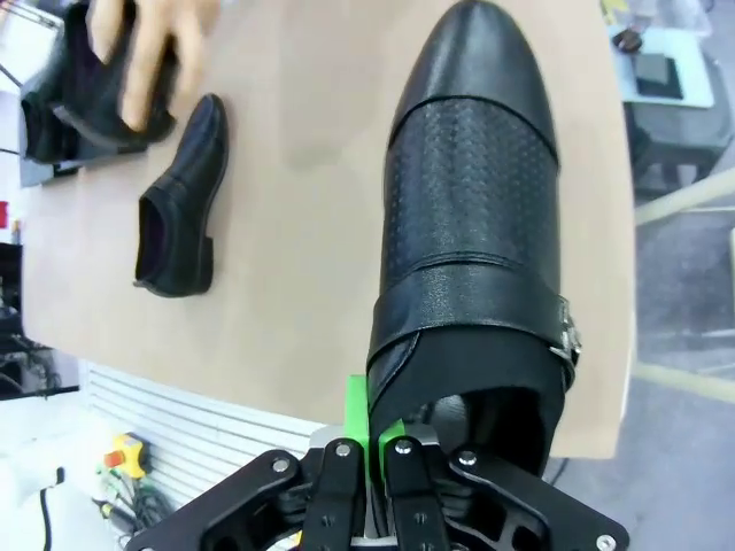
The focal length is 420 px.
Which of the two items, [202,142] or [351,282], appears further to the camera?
[202,142]

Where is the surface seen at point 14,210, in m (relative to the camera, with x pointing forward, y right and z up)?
(1.768, -2.050, 0.429)

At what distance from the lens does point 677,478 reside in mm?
953

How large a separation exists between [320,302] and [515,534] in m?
0.383

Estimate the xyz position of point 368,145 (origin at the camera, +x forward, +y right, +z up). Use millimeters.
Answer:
(434, 1, 151)

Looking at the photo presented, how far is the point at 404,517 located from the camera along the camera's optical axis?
80mm

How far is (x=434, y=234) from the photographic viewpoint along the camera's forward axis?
0.429 ft

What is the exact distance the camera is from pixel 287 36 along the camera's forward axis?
47.8 centimetres

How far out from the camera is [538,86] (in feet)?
0.503

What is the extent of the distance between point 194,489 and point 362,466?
804mm

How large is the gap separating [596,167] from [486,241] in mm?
299

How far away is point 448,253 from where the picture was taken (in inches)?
4.95

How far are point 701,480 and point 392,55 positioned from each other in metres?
1.459

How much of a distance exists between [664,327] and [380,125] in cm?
110.8

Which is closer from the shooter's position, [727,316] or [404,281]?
[404,281]

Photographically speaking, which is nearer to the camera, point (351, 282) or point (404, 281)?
point (404, 281)

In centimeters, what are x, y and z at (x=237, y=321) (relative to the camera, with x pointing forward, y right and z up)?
(50.2, -16.2, -4.7)

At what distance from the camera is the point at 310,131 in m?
0.462

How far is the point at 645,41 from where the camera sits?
659 mm

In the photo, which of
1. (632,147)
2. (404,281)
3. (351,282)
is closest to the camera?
(404,281)

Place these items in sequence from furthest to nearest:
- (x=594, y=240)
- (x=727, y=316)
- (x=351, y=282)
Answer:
(x=727, y=316)
(x=351, y=282)
(x=594, y=240)

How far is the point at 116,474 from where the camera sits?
2.491 ft

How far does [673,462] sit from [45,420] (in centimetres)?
192.3
